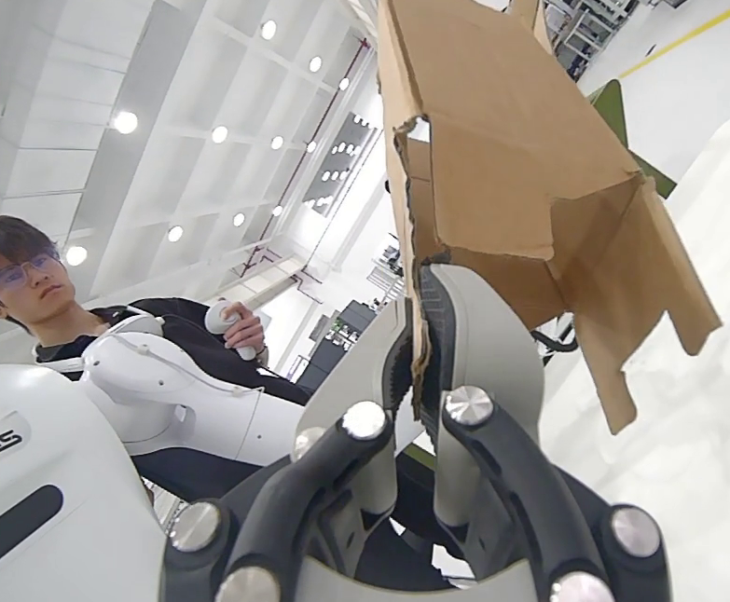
Input: Please report the distance between the lens and the point at (5, 88). Reply in plain English.
Output: Roughly 12.4 ft from the viewpoint.
Input: the depth at the point at (469, 377)? Reply in plain English.
Output: 0.3 ft from the camera.
Input: Give me the depth of the point at (144, 140). Reply in plain English.
Output: About 15.2 ft from the camera.
Input: So which is further, the point at (20, 109) or the point at (72, 198)? Reply in plain English.
Output: The more distant is the point at (72, 198).
Input: Is it the point at (664, 494) or the point at (240, 395) that's closer to the camera? Reply in plain English.
Output: Closer: the point at (664, 494)
